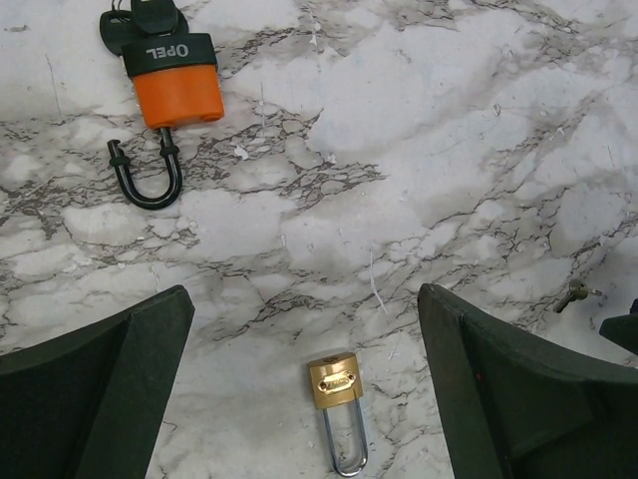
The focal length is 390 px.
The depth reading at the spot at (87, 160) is 8 in.
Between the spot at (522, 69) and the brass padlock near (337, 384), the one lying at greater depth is the spot at (522, 69).
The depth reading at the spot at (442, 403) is 5 in.
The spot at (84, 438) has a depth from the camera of 3 in.
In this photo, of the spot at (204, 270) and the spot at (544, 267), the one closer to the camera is the spot at (204, 270).
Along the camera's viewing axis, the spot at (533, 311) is 11 in out.
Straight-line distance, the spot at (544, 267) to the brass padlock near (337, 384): 7 in.
